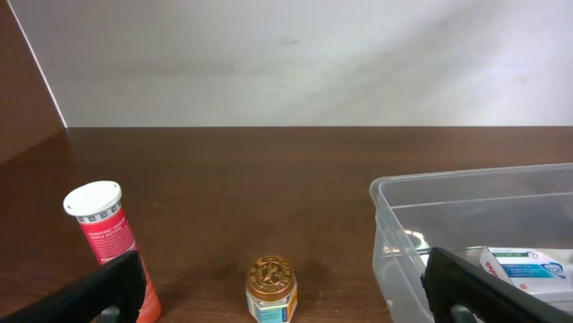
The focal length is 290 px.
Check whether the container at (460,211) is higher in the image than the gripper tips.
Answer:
Yes.
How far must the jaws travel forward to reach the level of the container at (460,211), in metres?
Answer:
Approx. 0.188 metres.
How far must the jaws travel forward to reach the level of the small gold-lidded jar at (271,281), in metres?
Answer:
Approx. 0.100 metres.
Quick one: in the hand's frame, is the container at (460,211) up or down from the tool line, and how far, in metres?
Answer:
It's 0.113 metres down in the gripper's frame.
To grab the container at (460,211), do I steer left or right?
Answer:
Right for the container at (460,211).
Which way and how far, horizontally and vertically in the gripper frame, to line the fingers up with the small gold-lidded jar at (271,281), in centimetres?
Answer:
You'd move 1.3 centimetres left and 12.0 centimetres down.
